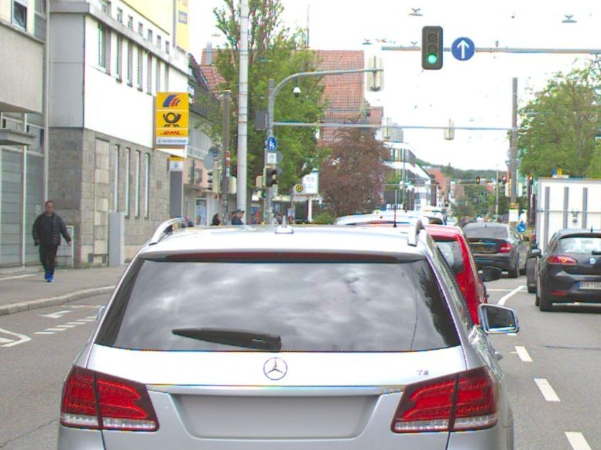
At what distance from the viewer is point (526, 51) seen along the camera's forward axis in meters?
58.2

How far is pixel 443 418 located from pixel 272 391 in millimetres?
641

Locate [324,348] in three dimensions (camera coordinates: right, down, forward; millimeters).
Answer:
(85, 449, 8942)

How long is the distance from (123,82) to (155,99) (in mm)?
6468

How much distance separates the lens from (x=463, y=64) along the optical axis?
191ft

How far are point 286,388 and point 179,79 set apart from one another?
227 ft

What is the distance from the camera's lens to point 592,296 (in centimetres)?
4130

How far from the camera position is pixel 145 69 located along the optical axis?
226 ft

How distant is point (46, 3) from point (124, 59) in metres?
11.3

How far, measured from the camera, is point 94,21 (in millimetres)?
61896

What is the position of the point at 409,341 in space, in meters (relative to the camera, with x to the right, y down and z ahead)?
(0.40, 0.43, 9.01)

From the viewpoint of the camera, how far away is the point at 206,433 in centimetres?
896

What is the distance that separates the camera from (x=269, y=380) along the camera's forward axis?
8.97 meters

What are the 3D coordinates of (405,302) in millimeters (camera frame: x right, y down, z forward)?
(384, 282, 8995)

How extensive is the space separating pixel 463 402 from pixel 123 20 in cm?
5605

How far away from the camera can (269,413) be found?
355 inches

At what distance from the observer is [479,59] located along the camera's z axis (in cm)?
5843
